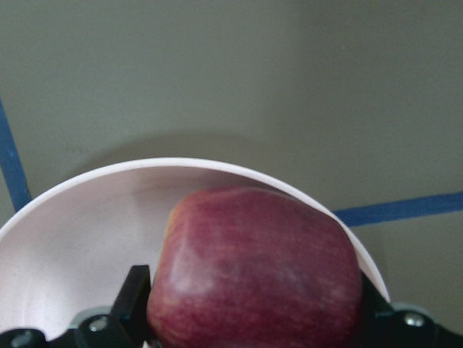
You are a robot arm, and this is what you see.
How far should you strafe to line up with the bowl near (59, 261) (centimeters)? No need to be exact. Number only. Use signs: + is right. -9
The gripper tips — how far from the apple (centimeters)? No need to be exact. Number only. 5
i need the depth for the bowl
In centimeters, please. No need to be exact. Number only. 17
